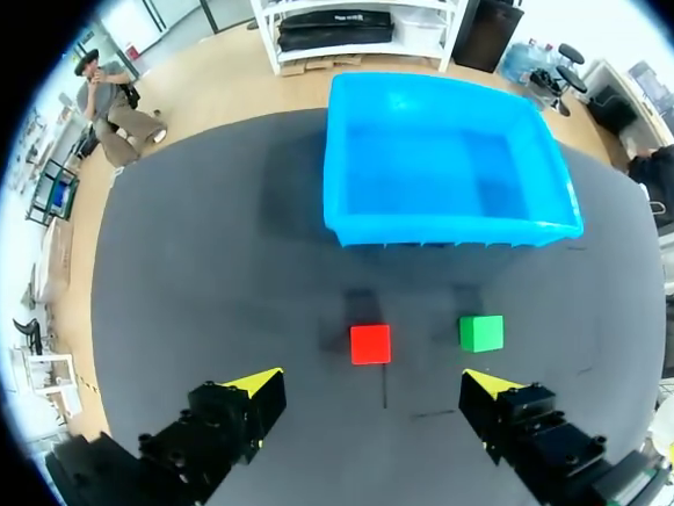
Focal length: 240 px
Planning a pinch grasp on the red cube at (x=371, y=344): how wide is it? Round it. Tell me briefly.
Somewhere near 0.03 m.
camera to the red cube at (x=371, y=344) distance pls
Round it. Tell me briefly.
The red cube at (x=371, y=344) sits about 0.18 m away.
For this photo, is the green cube at (x=479, y=332) or the blue plastic box at (x=444, y=163) closer to the camera? Tell me briefly.
Closer: the green cube
